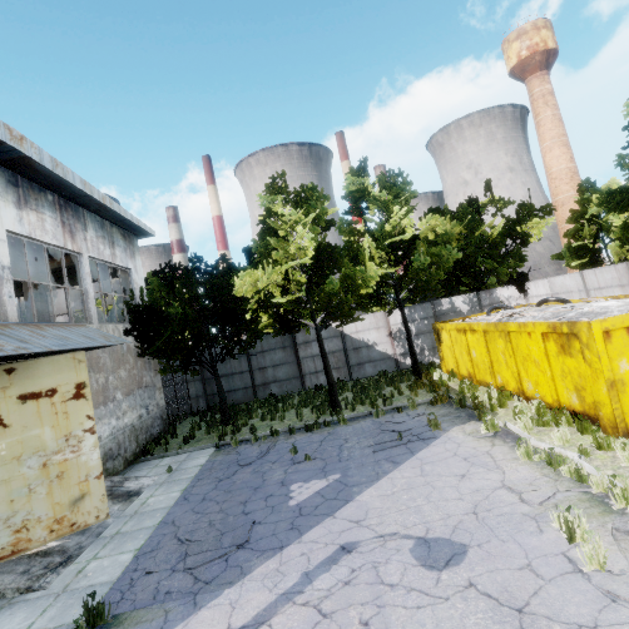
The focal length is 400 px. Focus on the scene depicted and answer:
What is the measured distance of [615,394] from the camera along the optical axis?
352 inches

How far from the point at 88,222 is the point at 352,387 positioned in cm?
1400

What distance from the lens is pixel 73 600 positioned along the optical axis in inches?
284

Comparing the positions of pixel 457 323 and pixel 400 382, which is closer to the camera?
pixel 457 323

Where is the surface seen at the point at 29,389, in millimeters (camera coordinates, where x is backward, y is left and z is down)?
(-8840, 6176, 1593)

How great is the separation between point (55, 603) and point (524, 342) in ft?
41.1

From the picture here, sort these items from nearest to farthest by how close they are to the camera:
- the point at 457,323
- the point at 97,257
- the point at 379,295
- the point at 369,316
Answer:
the point at 97,257, the point at 457,323, the point at 379,295, the point at 369,316

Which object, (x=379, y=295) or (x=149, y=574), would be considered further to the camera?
(x=379, y=295)

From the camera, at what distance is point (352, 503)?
8.64 meters

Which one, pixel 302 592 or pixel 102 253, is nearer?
pixel 302 592

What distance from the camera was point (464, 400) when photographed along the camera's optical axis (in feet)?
45.4

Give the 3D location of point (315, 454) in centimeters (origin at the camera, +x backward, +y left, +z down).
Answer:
(-1230, -3, 415)

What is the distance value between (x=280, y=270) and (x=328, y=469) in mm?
8141

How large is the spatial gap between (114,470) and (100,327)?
5.08 meters

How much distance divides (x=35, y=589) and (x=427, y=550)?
7.18 metres

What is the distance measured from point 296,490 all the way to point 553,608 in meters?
5.98

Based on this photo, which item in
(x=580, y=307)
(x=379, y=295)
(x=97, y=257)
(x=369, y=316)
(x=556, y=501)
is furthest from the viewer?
(x=369, y=316)

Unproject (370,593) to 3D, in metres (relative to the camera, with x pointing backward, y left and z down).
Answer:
(-5.84, -0.78, 3.86)

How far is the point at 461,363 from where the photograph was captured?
699 inches

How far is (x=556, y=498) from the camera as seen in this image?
7.22m

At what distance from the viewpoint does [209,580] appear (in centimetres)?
695

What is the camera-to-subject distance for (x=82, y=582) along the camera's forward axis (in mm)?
7781

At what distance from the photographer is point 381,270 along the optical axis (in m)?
18.9
